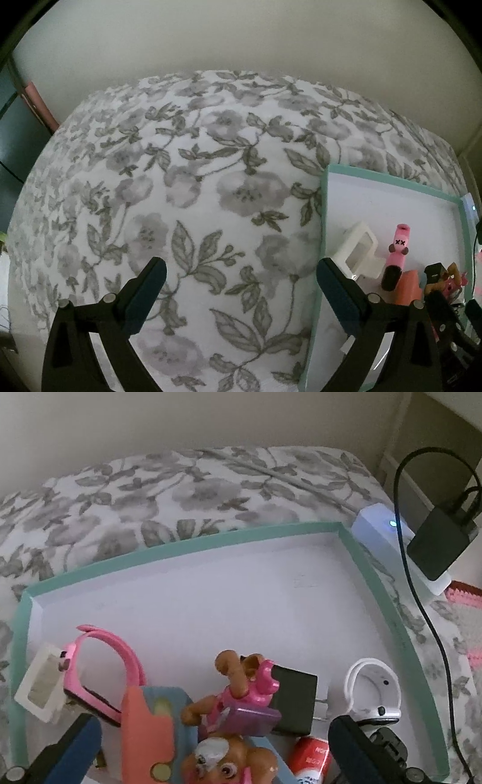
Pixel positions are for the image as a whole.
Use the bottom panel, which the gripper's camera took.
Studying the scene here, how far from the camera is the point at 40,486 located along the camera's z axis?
1.108 ft

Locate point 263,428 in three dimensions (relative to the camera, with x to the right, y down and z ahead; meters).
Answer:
(0.044, -0.269, 0.403)

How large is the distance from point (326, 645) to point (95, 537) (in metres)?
0.247

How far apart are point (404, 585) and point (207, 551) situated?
0.194 metres

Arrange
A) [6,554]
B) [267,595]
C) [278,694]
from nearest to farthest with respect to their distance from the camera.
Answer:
1. [278,694]
2. [267,595]
3. [6,554]

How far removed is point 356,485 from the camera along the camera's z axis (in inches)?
13.58

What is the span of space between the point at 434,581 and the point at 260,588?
17.4cm

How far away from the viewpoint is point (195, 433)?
0.394m

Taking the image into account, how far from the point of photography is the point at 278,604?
0.219 meters

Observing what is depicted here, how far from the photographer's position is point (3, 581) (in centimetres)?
22.8

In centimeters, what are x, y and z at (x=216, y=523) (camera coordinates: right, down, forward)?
(-2.3, -6.4, 26.3)

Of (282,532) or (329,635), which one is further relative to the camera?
(282,532)

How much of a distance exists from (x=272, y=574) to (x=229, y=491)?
0.131m

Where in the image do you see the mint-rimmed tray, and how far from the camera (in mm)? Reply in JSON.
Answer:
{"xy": [164, 551], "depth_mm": 217}

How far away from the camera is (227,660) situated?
12.8 centimetres

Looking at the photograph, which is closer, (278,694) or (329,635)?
(278,694)

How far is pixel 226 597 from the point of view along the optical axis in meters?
0.219

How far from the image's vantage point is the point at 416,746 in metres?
0.156
